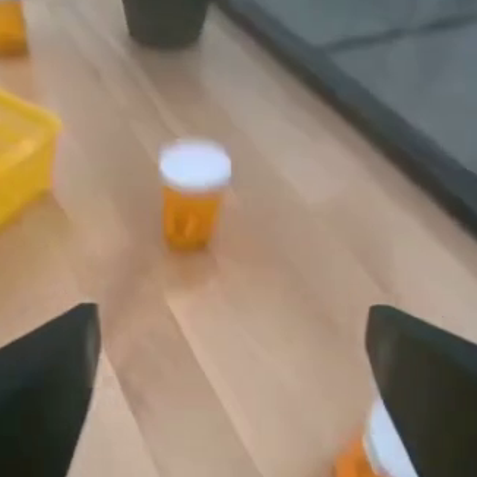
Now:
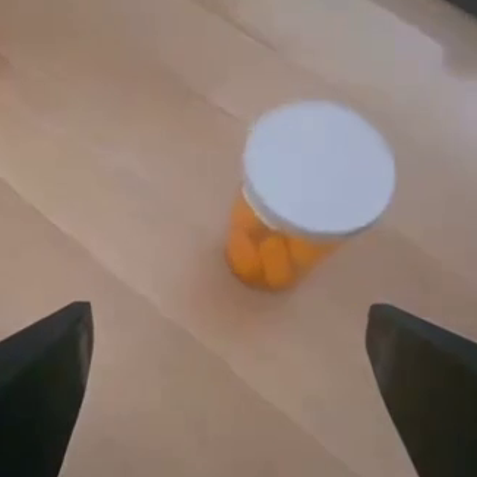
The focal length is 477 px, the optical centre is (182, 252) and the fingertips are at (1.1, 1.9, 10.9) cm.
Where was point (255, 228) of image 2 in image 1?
[362, 466]
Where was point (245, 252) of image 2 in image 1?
out of view
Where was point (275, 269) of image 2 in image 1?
out of view
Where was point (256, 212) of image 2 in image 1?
[367, 456]
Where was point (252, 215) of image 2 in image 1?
[363, 456]
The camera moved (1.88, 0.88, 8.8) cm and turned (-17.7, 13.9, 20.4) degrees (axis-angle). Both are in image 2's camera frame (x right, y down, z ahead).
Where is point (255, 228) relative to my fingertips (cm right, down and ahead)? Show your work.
Same point in image 1: (362, 466)
Lens distortion: small
Without the rotation = (362, 466) rotated by (17.7, -13.9, -20.4) degrees = (263, 254)
Parallax in y = 254 - 228 = 26 px
Pixels from centre = 254 - 252 = 2 px
Depth = (focal length * move down - pixels from centre * move ahead) / parallax = (477 * 0.88 - 2 * 8.8) / 26 = (419.76 - 17.6) / 26 = 402.16 / 26 = 15.5 cm
Right of the camera = (x - centre x) * depth / focal length = (255 - 182) * 15.5 / 477 = 2.4 cm
Down from the camera = (y - centre y) * depth / focal length = (228 - 252) * 15.5 / 477 = -0.8 cm
From the fingertips = (right, down, depth) - fingertips = (2.4, -0.8, 15.5) - (1.1, 1.9, 10.9) = (1.3, -2.7, 4.6) cm
Between the fingers? no
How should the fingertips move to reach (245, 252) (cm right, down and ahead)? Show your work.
Same point in image 1: out of view, so can't triangulate
Depth: about 17.9 cm
Right of the camera = (x - centre x) * depth / focal length = (245 - 182) * 17.9 / 477 = 2.4 cm
Down from the camera = (y - centre y) * depth / focal length = (252 - 252) * 17.9 / 477 = 0.0 cm
From the fingertips = (right, down, depth) - fingertips = (2.4, 0.0, 17.9) - (1.1, 1.9, 10.9) = (1.3, -1.9, 7.0) cm
Between the fingers? no
